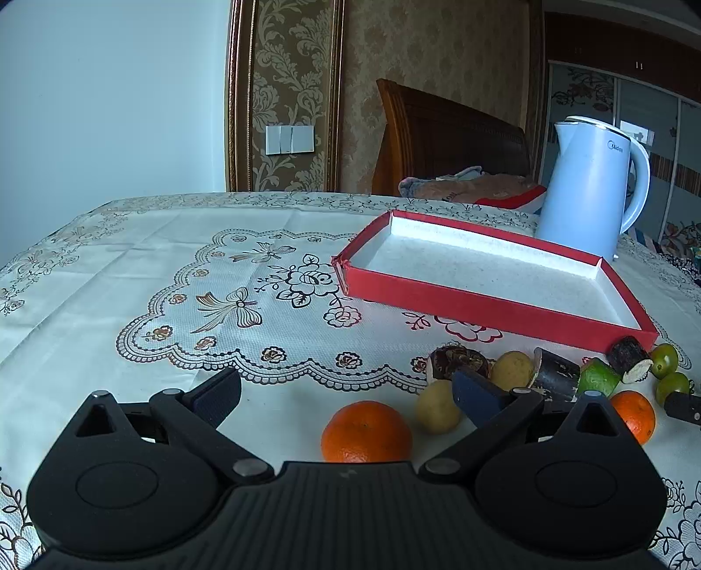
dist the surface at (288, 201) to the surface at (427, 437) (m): 0.52
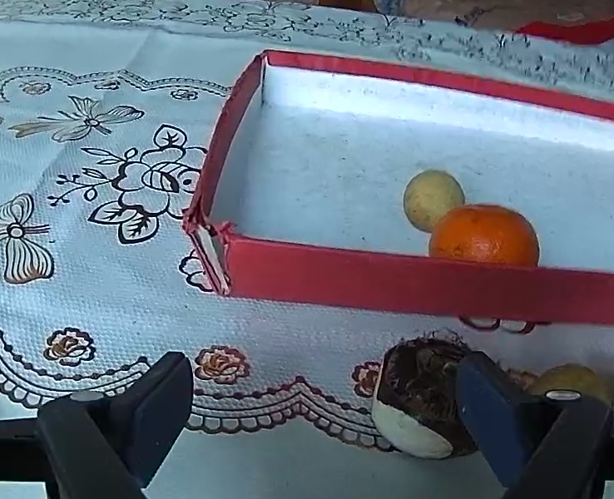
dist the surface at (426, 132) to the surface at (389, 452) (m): 0.24
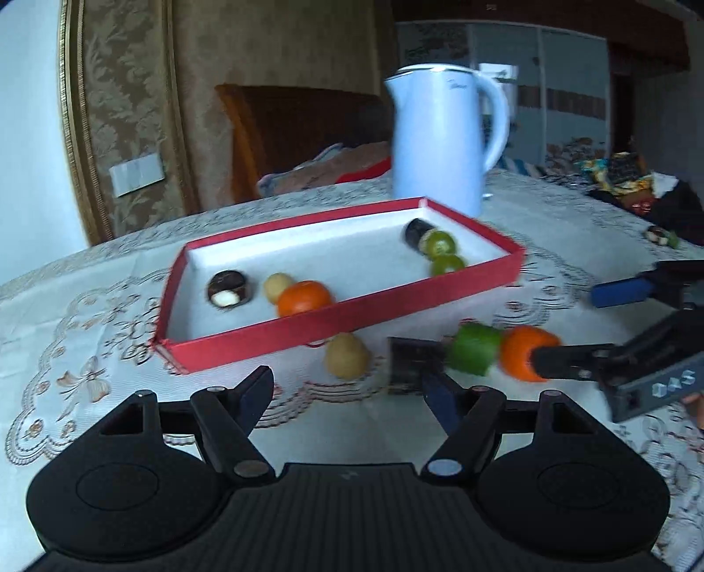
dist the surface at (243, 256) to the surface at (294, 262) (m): 0.07
